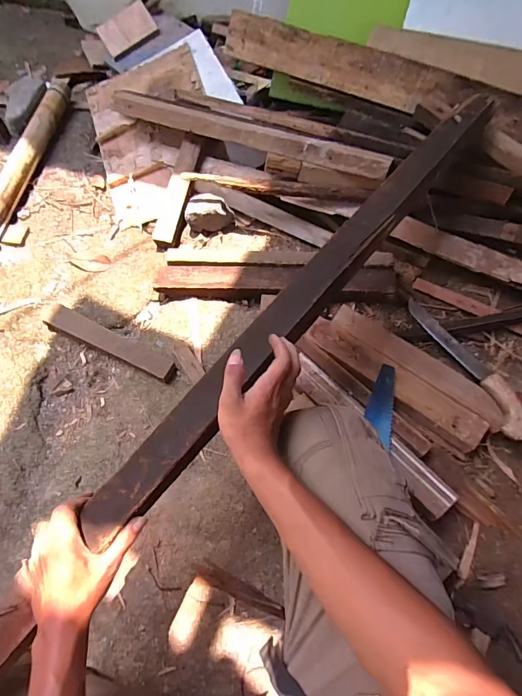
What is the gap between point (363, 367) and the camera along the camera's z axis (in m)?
0.845

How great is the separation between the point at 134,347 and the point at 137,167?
1.794 feet

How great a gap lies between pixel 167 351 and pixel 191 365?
66 mm

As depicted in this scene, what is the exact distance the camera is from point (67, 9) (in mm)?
1554

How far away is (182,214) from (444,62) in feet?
2.352

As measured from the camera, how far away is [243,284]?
3.065 feet

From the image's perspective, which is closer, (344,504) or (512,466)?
(344,504)

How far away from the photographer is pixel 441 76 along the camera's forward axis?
103.0cm

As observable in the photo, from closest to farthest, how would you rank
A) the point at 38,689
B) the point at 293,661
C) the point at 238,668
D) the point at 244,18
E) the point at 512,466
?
the point at 38,689 < the point at 293,661 < the point at 238,668 < the point at 512,466 < the point at 244,18

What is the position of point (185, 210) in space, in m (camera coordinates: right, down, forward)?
(-0.195, -0.343, 1.025)

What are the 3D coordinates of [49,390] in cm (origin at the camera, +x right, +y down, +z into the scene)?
(-47.6, 9.7, 86.3)

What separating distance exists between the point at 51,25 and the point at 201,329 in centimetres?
142.9

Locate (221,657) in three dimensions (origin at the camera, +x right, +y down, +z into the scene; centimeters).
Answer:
(-6.7, 51.3, 62.7)

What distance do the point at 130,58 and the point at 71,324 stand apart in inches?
36.70

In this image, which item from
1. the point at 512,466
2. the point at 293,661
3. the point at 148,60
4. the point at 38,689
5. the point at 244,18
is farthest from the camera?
the point at 148,60

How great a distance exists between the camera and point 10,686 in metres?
0.400

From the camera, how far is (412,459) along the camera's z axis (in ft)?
2.499

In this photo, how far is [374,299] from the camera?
3.185 feet

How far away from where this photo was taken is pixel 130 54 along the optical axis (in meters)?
1.276

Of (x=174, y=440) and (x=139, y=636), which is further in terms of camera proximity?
(x=139, y=636)

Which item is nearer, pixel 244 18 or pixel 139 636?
pixel 139 636

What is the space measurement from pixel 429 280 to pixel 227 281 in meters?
0.493

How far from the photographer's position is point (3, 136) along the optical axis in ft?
3.918
